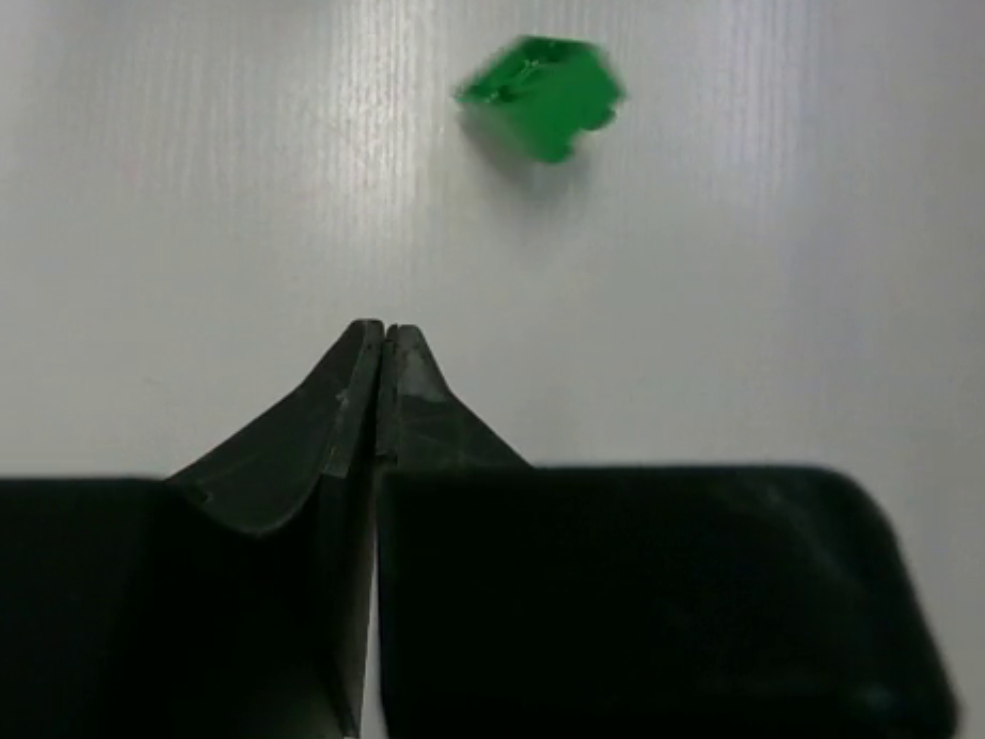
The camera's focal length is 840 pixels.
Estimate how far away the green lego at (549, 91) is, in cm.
28.2
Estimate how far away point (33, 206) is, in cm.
28.4
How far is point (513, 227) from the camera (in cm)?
28.4
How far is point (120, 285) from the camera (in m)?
0.28
